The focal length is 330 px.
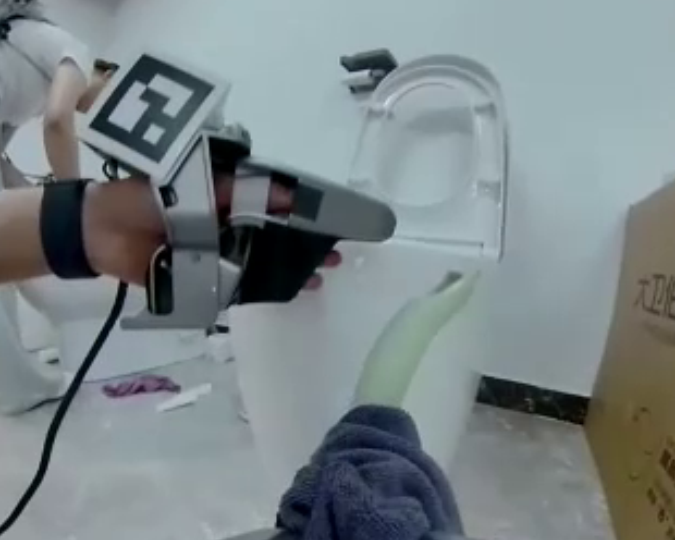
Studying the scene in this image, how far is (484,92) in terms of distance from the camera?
0.717 meters

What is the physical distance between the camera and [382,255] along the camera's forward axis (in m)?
0.309

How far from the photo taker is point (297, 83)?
4.199ft

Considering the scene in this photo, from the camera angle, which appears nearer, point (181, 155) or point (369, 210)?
point (181, 155)

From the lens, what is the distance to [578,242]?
818mm

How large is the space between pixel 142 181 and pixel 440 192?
0.680 metres

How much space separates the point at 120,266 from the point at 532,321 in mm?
988

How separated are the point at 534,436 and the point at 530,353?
0.253 metres

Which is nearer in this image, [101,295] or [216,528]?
[216,528]

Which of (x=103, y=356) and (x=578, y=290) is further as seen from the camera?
(x=103, y=356)

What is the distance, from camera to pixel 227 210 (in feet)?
0.655

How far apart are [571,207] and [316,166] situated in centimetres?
83.9

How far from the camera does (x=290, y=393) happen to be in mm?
350

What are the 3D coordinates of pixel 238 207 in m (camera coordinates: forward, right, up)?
(0.197, -0.058, 0.038)

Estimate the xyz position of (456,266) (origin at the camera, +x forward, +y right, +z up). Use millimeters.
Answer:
(344, 125, 7)

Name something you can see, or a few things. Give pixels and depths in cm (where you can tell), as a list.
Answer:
- cloth (351, 530): 7.6 cm
- brush handle (410, 351)

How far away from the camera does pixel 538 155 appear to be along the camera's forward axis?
878mm

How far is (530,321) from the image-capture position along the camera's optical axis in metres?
0.875
